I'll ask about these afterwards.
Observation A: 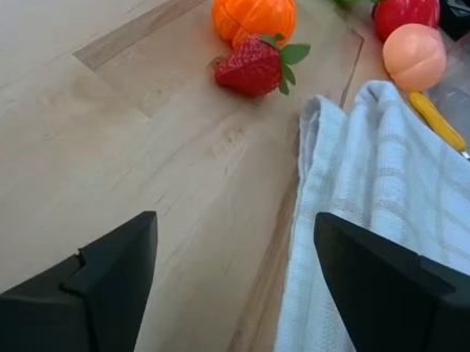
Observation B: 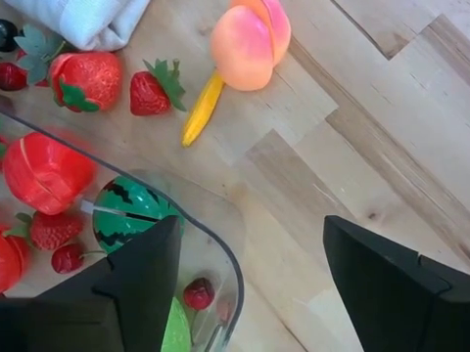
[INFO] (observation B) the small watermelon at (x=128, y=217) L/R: left
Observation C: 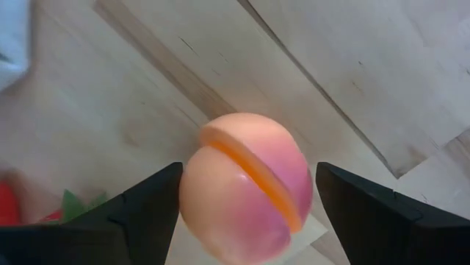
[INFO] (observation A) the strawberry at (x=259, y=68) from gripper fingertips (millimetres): 97
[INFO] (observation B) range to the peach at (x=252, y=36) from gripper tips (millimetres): 130
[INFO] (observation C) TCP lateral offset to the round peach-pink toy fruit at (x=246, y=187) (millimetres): 6 left
